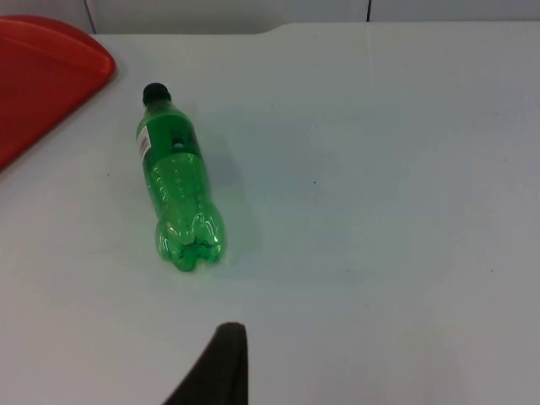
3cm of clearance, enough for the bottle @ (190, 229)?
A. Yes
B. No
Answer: B. No
